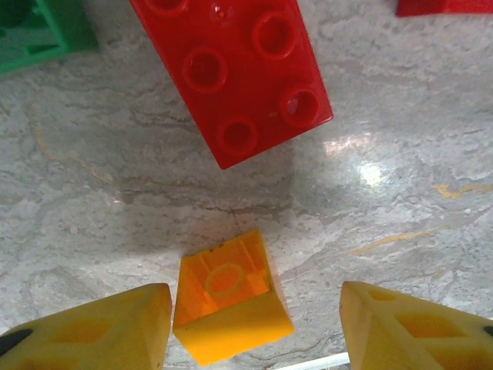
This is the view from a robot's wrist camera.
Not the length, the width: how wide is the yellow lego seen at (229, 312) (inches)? 1.2 in
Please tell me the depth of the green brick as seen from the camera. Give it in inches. 2.2 in
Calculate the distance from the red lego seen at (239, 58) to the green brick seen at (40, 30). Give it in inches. 1.5 in
